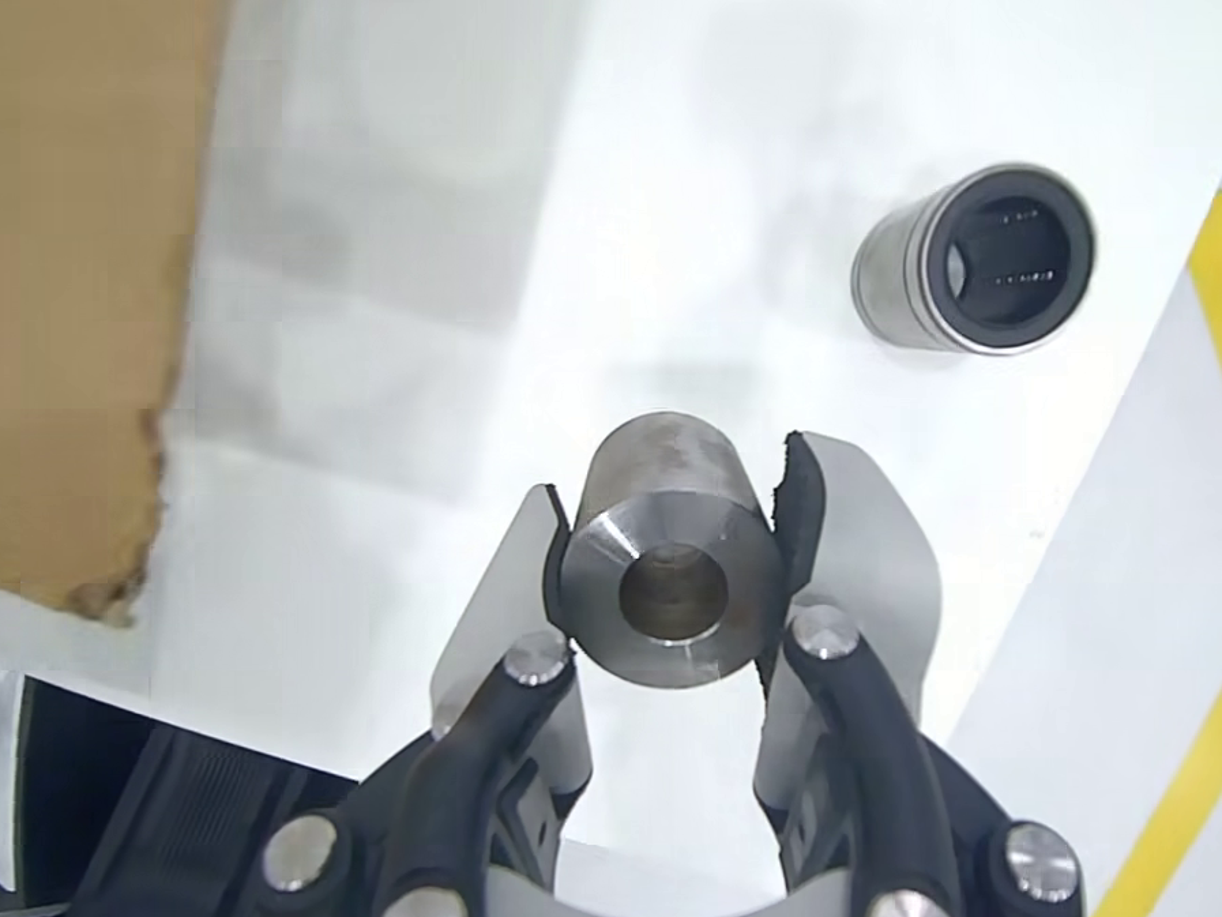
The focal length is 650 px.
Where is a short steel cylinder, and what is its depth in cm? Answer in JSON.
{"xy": [987, 265], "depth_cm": 22.2}
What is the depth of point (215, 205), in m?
0.23
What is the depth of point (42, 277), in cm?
9.3
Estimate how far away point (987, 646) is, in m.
0.28
